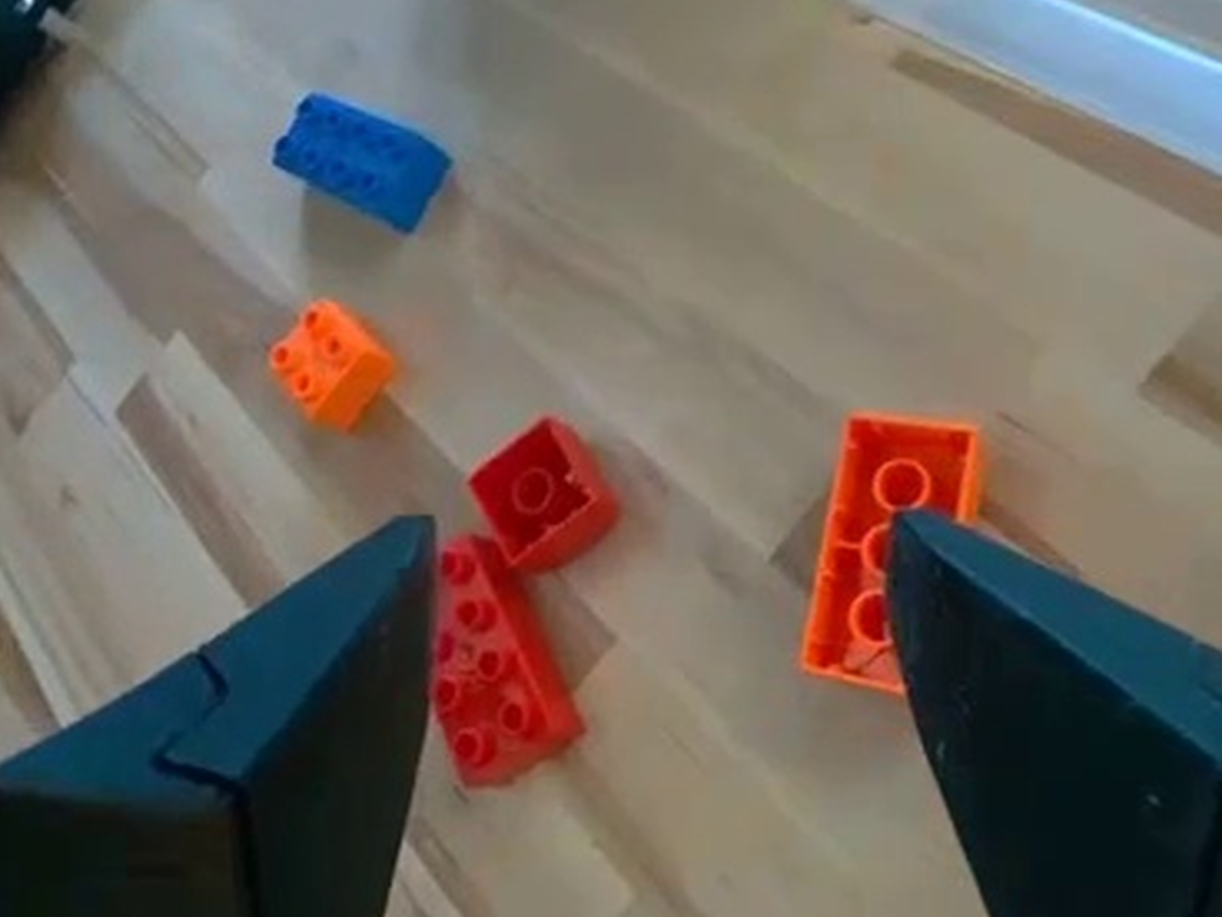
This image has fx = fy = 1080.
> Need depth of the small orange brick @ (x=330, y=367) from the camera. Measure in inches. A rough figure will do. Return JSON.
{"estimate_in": 14}
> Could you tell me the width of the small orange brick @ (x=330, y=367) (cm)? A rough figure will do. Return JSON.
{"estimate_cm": 4}
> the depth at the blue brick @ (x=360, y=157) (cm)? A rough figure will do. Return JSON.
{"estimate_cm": 39}
